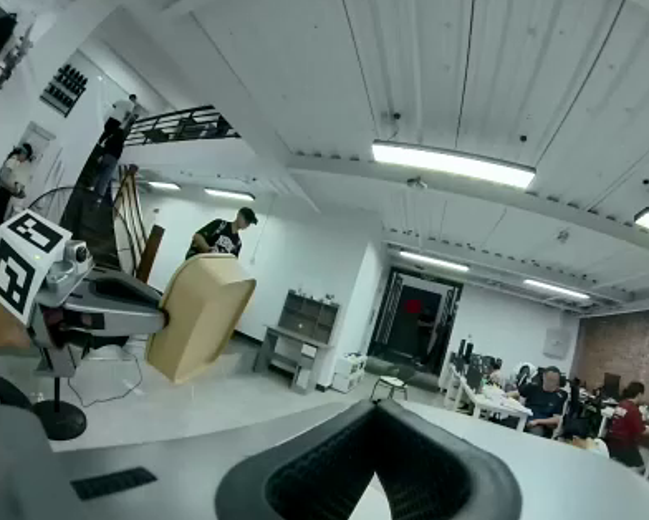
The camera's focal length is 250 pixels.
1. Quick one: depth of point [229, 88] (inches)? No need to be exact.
88 inches.
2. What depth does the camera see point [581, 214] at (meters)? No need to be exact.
1.75 meters.
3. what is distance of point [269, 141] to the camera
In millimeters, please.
2914 millimeters.
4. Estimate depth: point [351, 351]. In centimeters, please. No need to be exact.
443 centimeters.
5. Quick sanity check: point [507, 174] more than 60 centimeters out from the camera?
Yes.
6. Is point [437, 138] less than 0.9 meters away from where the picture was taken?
No.
